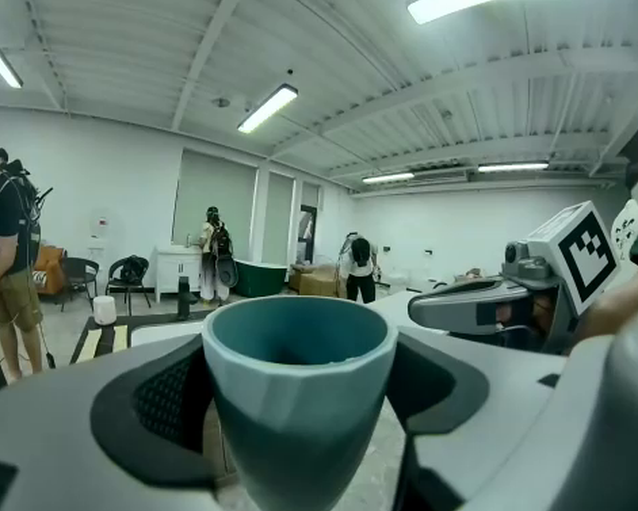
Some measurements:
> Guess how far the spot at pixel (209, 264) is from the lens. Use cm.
It's roughly 263.7cm from the lens.
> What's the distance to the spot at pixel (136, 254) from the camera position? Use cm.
231.0cm.
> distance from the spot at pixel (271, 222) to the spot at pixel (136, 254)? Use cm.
roughly 255.2cm
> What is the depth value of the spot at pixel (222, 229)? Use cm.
Looks like 262.4cm.
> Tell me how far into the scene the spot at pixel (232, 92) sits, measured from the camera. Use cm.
About 182.5cm.
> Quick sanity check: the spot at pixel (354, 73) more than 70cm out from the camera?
Yes
